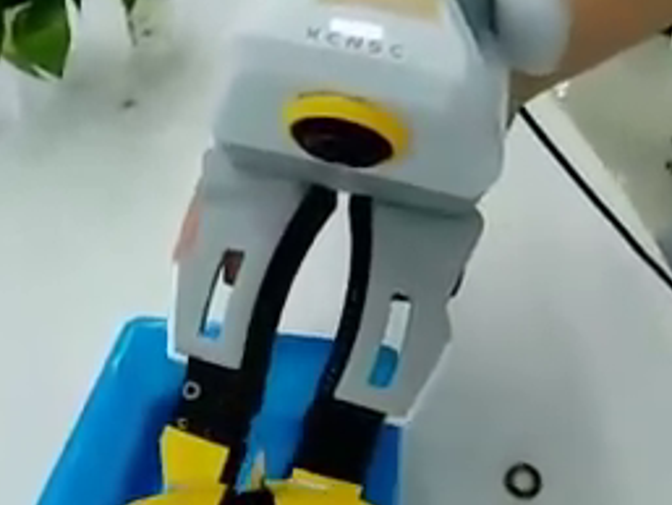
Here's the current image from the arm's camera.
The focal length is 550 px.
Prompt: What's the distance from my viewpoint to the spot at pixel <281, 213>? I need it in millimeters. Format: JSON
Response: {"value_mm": 162}

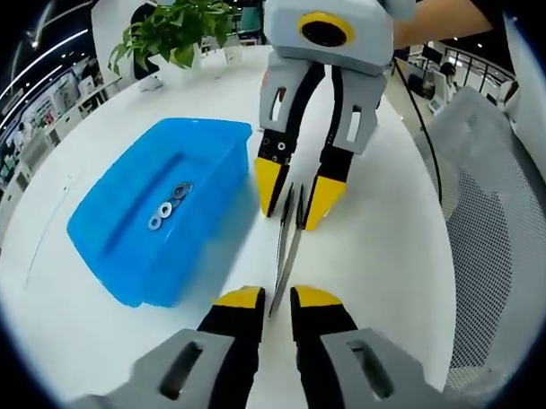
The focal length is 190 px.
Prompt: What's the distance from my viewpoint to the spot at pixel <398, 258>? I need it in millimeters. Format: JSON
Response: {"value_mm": 134}

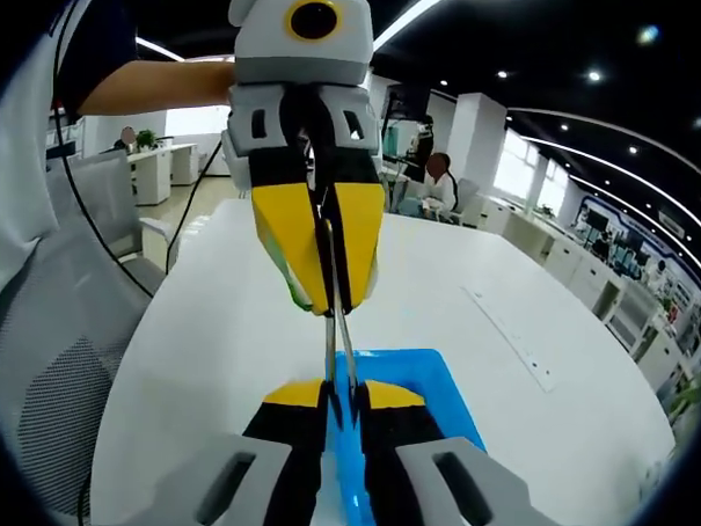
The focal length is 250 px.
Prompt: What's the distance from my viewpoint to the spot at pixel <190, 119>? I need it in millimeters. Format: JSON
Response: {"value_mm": 3262}

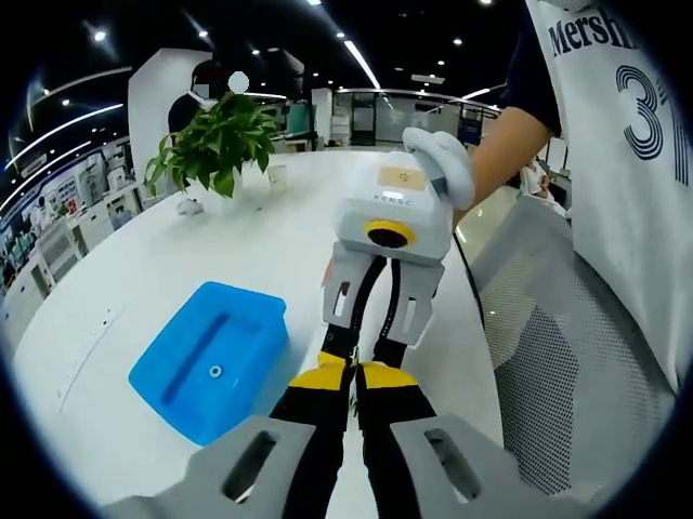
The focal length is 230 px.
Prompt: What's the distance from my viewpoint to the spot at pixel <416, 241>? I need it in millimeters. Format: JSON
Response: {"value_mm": 124}

